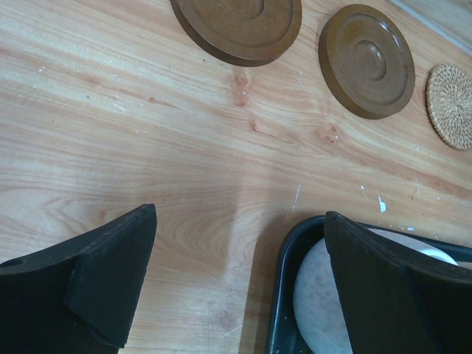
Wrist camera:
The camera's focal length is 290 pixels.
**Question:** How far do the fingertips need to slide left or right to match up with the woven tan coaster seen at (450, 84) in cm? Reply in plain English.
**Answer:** Roughly 23.0 cm to the right.

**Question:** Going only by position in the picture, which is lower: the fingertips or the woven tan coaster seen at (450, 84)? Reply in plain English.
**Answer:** The fingertips are lower in the picture.

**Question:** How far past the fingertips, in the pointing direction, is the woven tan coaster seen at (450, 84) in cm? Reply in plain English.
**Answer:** 20.8 cm more.

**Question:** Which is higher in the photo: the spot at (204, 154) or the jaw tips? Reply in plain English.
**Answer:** In the photo, the spot at (204, 154) appears higher than the jaw tips.

